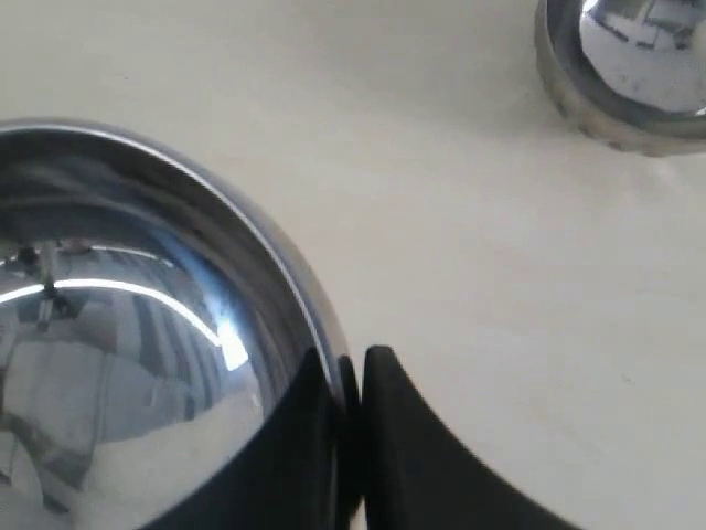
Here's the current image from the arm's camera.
Q1. Between the point at <654, 511> and the point at <279, 59>, which is at greater depth? Reply in plain English.
A1. Between the point at <654, 511> and the point at <279, 59>, the greater distance from the camera belongs to the point at <279, 59>.

Q2. Estimate the distance between the camera and the point at <396, 235>. Reply in plain English.
A2. In this image, the depth of the point at <396, 235> is roughly 0.318 metres.

Q3. Depth estimate for the point at <478, 209>, please. Reply in plain English.
A3. The picture puts the point at <478, 209> at a depth of 0.320 metres.

Q4. Depth reading at the point at <307, 166>? Reply in plain English.
A4. The point at <307, 166> appears at a camera distance of 0.331 metres.

